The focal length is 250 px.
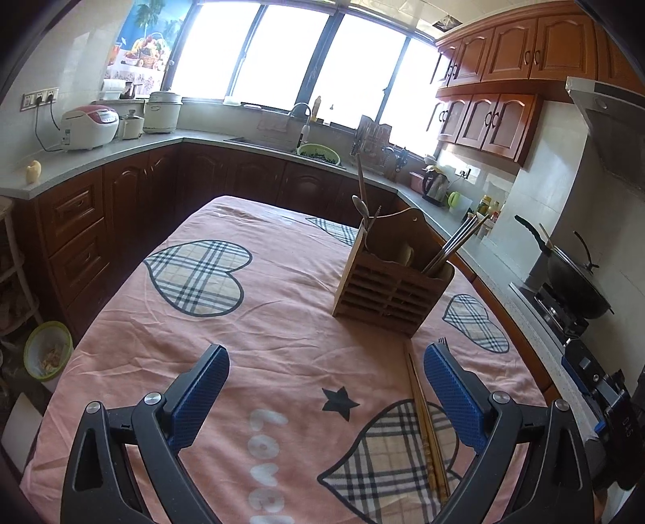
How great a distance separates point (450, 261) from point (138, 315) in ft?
3.226

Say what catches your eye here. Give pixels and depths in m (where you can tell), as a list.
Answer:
- spoon [360, 206]
- wooden chopsticks [427, 427]: 0.252 m
- slatted utensil holder [393, 282]: 0.349 m
- bench [262, 323]: 0.329 m

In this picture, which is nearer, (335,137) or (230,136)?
(230,136)

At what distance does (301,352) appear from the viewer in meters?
0.308

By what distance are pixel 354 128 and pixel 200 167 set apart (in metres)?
1.268

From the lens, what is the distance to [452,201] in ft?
4.607

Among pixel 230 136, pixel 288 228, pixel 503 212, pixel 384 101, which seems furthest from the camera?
pixel 384 101

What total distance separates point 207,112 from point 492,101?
2.131m

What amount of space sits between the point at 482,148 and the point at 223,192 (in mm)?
1621

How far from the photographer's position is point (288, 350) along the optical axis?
30.4 centimetres

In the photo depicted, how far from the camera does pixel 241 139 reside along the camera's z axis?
5.264 feet

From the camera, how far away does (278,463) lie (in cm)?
18.3

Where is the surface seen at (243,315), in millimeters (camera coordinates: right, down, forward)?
(-112, 56, 329)

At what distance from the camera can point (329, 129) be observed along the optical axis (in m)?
1.758

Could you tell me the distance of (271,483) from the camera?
163 millimetres

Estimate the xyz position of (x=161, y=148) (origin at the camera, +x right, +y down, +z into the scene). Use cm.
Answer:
(-91.5, -70.8, 104.4)

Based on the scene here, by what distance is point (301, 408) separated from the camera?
0.242m

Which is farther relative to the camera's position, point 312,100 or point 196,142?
point 312,100
